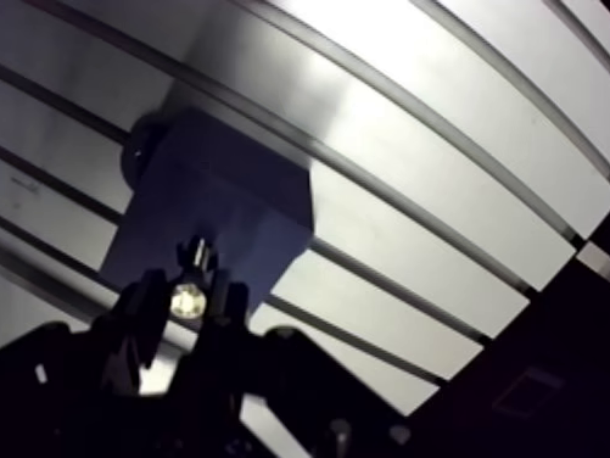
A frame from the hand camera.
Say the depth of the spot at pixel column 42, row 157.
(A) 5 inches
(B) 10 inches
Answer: B
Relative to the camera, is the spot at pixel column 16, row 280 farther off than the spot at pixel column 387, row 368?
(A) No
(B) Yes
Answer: A
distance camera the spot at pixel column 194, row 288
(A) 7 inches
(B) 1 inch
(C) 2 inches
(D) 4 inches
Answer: A
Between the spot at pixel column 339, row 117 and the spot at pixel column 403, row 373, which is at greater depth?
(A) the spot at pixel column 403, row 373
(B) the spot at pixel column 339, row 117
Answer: A
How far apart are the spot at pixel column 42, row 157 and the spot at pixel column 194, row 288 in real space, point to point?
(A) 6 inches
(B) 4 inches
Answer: A
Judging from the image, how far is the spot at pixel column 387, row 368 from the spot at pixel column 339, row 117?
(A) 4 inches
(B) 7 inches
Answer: B
